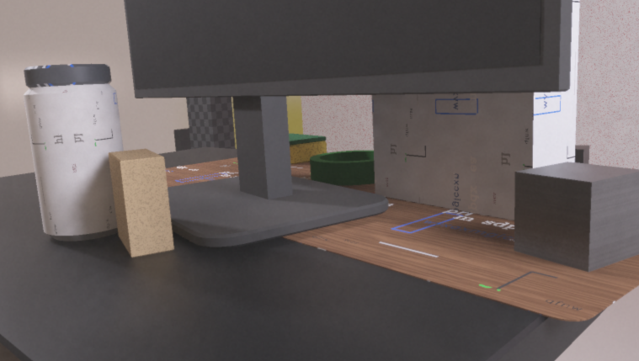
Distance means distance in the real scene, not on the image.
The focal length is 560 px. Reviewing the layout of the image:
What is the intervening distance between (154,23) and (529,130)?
1.429 ft

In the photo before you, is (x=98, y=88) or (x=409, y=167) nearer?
(x=98, y=88)

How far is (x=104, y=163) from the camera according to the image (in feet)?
1.38

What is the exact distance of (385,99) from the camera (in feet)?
1.61

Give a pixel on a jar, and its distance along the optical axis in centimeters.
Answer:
(73, 147), 40.5 centimeters

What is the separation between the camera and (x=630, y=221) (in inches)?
12.33

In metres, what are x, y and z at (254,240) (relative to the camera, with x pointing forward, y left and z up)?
(0.385, 0.045, -0.042)

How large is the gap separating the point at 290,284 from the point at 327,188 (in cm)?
21.6

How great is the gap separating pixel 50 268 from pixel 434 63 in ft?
0.89

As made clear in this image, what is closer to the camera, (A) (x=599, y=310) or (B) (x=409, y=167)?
(A) (x=599, y=310)

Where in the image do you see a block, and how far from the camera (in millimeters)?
[579,214], 299 millimeters

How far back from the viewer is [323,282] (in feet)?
1.01

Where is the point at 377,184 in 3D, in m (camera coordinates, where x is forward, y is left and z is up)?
(0.516, -0.054, -0.004)

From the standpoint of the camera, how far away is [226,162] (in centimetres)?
79.8

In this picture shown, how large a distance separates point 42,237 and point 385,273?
28.3cm

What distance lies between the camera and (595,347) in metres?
2.05

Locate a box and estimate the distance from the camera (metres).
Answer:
[141, 201], 0.369 metres

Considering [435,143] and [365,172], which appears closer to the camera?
[435,143]

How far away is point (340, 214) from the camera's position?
424mm

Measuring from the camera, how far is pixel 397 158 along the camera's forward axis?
0.49 meters
